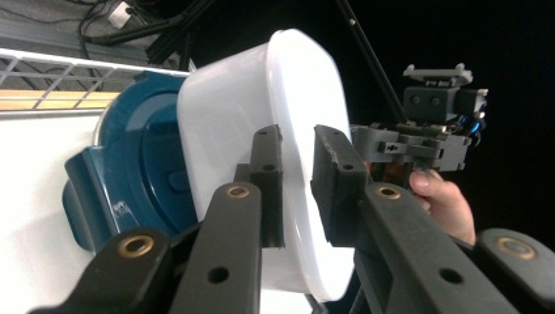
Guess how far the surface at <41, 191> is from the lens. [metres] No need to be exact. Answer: 0.17 metres
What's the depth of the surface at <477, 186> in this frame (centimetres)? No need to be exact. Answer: 108 centimetres
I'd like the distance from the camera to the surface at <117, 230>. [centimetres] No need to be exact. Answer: 12 centimetres
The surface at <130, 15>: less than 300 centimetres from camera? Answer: yes
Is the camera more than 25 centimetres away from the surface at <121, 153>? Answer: no
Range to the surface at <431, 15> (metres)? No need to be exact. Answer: 1.03 metres
